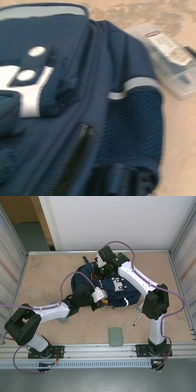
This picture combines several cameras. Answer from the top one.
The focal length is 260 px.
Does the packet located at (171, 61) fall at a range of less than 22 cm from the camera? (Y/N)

N

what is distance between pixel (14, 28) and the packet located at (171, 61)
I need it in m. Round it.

Approx. 0.18 m

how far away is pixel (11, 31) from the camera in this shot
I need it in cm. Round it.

Approx. 25 cm

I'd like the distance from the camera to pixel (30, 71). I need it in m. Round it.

Approx. 0.20 m

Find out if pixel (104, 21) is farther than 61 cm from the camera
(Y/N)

N

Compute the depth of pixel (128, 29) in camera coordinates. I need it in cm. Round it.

Approx. 38 cm

